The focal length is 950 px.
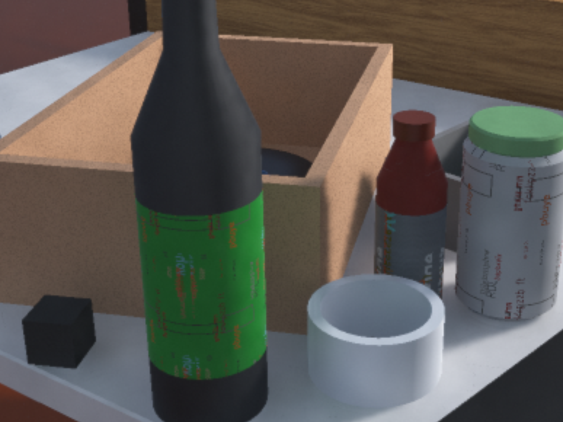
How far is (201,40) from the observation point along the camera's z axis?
524 mm

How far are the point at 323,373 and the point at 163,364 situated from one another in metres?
0.108

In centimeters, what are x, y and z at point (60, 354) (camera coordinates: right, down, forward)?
(-15.2, 9.8, 67.2)

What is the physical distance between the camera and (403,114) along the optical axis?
666mm

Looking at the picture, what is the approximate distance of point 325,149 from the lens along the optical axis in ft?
2.348

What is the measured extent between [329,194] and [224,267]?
6.02 inches

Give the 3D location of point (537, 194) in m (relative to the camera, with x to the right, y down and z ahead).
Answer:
(0.181, -0.012, 0.663)

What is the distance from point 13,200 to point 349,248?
0.899 ft

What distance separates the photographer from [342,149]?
730mm

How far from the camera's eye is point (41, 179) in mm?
703

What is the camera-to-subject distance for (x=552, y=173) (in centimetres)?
66.0

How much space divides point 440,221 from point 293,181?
0.361ft

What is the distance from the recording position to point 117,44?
145.1cm

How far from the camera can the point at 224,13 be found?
1.429 metres
